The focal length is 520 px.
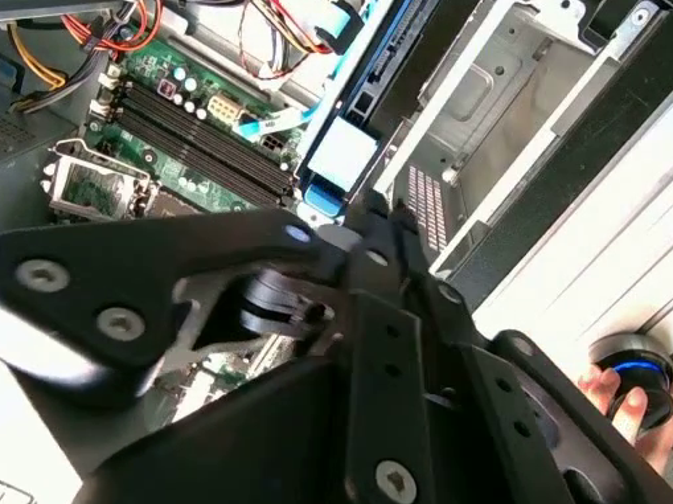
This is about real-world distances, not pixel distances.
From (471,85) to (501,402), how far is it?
303mm

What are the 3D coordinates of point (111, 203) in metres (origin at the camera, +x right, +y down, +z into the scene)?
(-0.174, -0.038, 0.406)

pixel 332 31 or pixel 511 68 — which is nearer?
pixel 332 31

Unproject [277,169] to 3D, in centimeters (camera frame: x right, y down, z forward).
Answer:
(-4.2, -5.8, 37.4)

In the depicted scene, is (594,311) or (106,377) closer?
(106,377)

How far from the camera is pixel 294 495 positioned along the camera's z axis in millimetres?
64

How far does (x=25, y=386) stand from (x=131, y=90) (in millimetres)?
334

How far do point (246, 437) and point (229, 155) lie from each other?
0.325 metres

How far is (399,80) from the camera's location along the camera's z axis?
21.1 cm

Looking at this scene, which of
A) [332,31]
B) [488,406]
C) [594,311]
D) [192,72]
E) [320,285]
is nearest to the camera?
[488,406]

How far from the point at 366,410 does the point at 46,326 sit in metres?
0.044

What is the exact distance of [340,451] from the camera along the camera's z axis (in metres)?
0.067

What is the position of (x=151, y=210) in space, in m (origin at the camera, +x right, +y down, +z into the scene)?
(-0.144, -0.032, 0.408)

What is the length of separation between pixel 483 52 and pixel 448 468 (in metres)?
0.317

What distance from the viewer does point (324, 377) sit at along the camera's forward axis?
0.280ft

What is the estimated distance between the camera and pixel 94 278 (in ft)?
0.255

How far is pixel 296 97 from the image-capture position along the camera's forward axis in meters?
0.365

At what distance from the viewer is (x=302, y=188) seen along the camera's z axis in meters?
0.236

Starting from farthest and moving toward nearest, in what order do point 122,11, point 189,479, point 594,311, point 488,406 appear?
point 594,311 → point 122,11 → point 488,406 → point 189,479

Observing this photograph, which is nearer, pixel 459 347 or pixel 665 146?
pixel 459 347

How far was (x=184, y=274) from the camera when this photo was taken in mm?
89

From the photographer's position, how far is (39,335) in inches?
2.64

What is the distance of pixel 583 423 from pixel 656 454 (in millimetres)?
390
